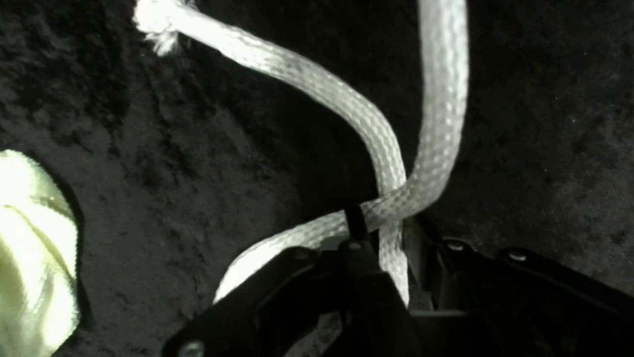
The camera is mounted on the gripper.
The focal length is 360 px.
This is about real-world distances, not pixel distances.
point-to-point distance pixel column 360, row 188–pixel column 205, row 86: 0.09 m
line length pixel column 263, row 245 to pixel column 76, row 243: 0.10 m
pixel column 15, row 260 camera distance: 0.18 m
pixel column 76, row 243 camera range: 0.19 m
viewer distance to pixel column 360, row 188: 0.18 m
